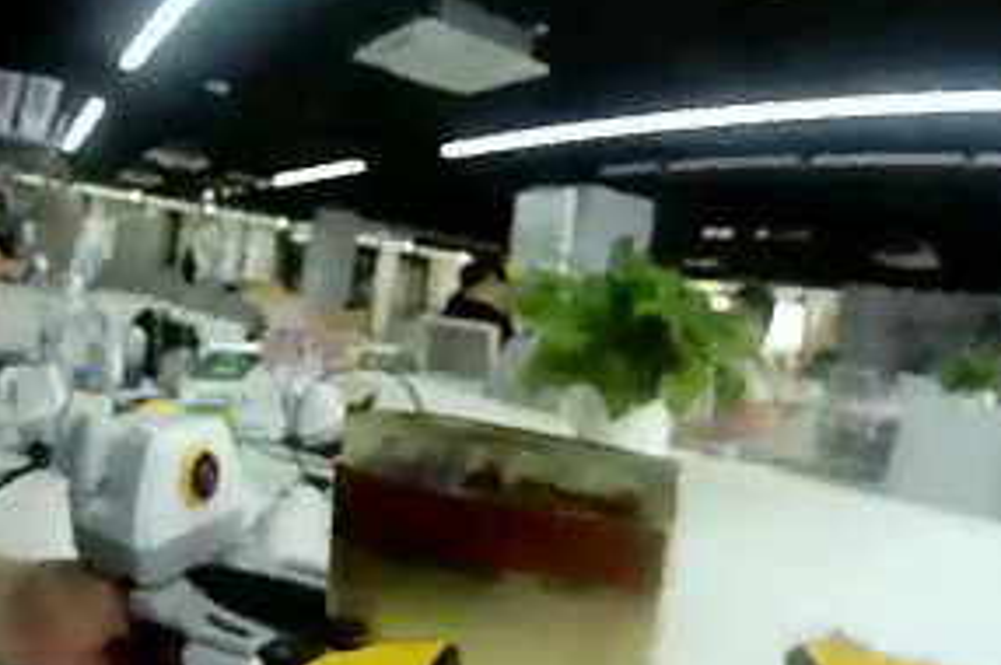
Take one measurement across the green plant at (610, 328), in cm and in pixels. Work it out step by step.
True size ≈ 28.2 cm
Edge pixels: (538, 333), (741, 321)
Apparent size = sqrt((741 - 538)^2 + (333 - 321)^2) = 203 px
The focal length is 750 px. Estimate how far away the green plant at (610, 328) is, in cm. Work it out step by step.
Depth = focal length * true size / apparent size = 750 * 28.2 / 203 = 104.2 cm
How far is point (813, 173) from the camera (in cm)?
537.5
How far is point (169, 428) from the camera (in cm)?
26.3
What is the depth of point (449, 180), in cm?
548.9
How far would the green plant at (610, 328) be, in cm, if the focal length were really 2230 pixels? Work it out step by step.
Depth = focal length * true size / apparent size = 2230 * 28.2 / 203 = 309.8 cm
